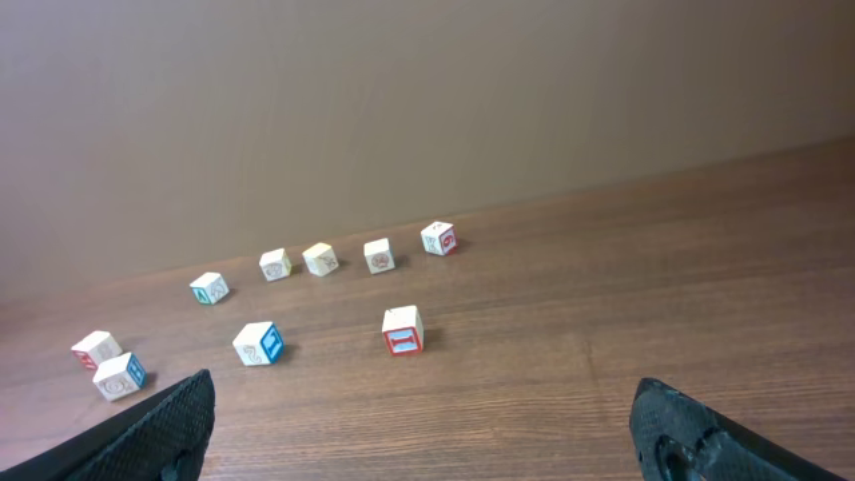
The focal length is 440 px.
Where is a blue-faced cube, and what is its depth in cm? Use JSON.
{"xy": [257, 344], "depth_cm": 40.7}
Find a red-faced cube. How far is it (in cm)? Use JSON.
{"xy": [402, 332], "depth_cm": 37.8}
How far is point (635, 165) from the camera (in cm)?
57.8
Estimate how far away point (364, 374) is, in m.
0.377
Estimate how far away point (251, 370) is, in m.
0.418
